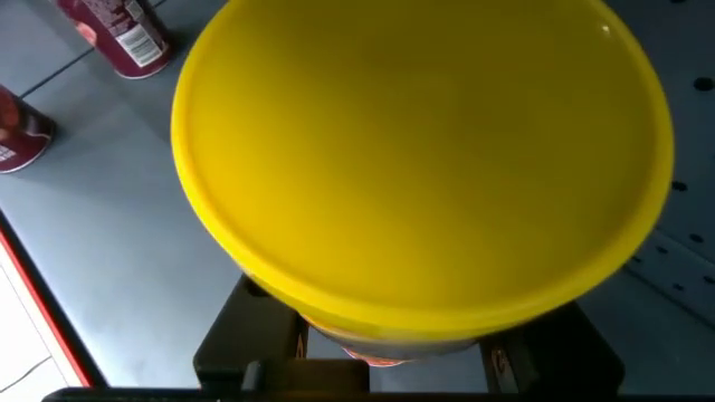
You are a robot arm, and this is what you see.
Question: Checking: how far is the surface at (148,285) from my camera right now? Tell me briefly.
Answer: Looks like 272 millimeters.

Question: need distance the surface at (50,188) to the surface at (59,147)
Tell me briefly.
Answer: Straight line: 43 millimeters.

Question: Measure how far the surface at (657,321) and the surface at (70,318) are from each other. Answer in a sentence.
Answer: The distance is about 392 millimeters.

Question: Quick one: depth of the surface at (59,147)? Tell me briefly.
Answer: 340 millimeters or so.

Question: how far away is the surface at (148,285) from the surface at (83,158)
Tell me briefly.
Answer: Approximately 149 millimeters.

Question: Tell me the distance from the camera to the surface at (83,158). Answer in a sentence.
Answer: I'd say 332 millimeters.

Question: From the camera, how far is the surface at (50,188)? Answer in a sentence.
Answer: The depth is 320 millimeters.

